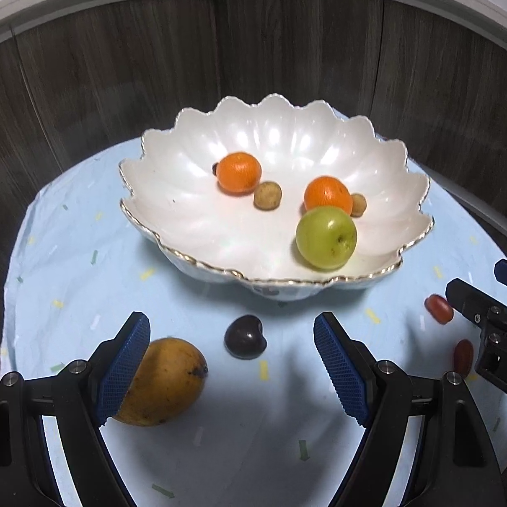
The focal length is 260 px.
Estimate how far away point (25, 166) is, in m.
0.310
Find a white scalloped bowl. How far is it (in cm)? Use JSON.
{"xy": [214, 235], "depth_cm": 23.0}
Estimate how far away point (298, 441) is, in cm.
12.4
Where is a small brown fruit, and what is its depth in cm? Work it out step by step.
Pixel: (268, 192)
Edge pixels: (267, 181), (267, 210)
Apparent size = 210 - 181 = 29 px
Real size ≈ 2.7 cm
Depth = focal length · real size / apparent size = 260 · 2.7 / 29 = 24.2 cm
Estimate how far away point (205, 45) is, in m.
0.470
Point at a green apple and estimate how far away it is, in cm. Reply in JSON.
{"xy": [326, 237], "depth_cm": 17.3}
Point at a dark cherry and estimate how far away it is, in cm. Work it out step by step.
Pixel: (245, 341)
Edge pixels: (224, 343), (262, 333)
Apparent size = √((262 - 224)² + (343 - 333)²) = 39 px
Real size ≈ 2.5 cm
Depth = focal length · real size / apparent size = 260 · 2.5 / 39 = 16.7 cm
